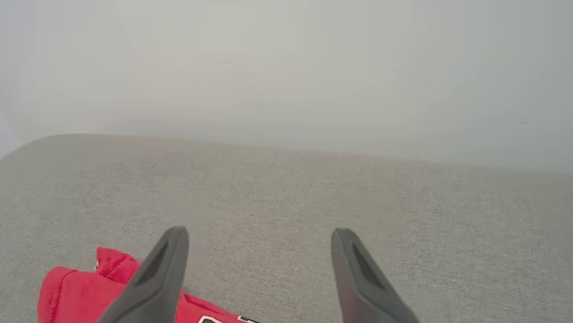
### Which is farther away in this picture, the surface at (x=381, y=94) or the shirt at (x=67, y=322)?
The surface at (x=381, y=94)

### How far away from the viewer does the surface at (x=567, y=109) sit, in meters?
0.532 metres

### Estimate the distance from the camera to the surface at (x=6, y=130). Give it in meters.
1.054 metres

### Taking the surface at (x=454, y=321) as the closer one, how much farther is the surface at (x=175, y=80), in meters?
0.472 metres

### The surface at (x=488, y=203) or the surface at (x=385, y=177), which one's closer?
The surface at (x=488, y=203)

